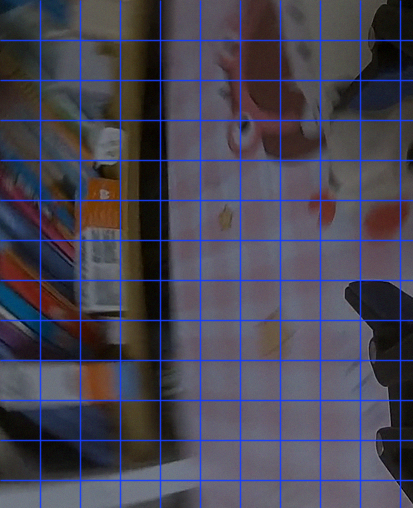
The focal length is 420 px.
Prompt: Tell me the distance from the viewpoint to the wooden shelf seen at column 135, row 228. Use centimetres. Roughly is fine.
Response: 44 cm

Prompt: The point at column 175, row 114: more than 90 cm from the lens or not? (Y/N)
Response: N

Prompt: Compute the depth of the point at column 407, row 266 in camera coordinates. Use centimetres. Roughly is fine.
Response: 21 cm

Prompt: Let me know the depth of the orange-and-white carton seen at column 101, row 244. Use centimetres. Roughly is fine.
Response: 43 cm

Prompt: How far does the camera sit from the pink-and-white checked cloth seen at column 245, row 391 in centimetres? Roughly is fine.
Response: 33 cm

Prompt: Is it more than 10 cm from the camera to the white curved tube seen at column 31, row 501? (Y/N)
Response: Y

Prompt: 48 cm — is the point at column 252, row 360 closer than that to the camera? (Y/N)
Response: Y

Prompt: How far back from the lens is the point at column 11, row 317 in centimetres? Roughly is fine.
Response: 42 cm

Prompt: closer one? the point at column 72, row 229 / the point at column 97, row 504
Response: the point at column 97, row 504

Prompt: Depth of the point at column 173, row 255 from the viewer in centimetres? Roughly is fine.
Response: 42 cm

